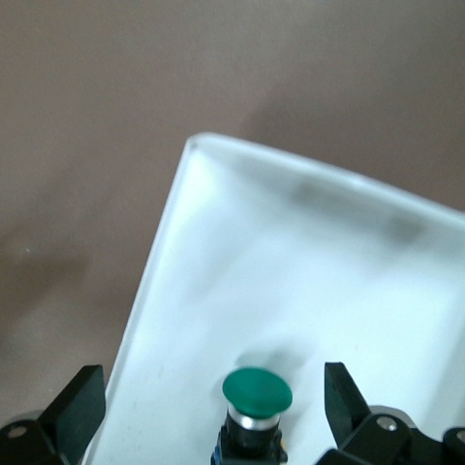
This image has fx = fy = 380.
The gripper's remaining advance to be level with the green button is 0.031 m.
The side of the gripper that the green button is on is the right.
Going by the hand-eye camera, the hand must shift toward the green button down.
